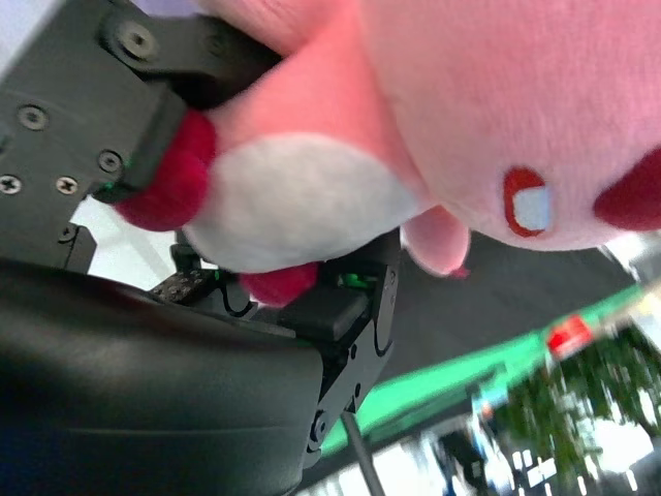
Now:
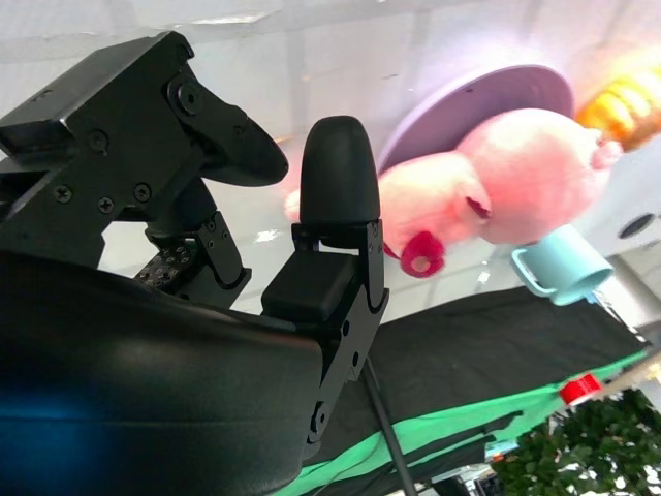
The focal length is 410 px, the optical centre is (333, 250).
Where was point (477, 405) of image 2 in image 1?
[448, 363]
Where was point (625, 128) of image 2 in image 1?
out of view
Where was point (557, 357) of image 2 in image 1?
[540, 300]
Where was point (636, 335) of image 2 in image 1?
[630, 268]
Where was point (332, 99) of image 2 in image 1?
out of view
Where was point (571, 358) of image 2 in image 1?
[556, 300]
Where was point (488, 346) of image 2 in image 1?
[459, 295]
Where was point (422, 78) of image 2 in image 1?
out of view
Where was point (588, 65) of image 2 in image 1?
out of view
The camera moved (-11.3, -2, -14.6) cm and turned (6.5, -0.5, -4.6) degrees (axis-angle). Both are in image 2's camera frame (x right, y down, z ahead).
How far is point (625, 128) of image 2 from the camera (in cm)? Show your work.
Same point in image 1: out of view, so can't triangulate
Estimated depth ≈ 35.3 cm
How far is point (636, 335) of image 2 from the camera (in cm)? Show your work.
Same point in image 1: (630, 268)
Lens distortion: small
Corrected for the turn = (630, 268) rotated by (-6.5, 0.5, 4.6) degrees = (636, 340)
Parallax in y = 340 - 335 = 5 px, too small to triangulate
Estimated depth ≈ 105.1 cm
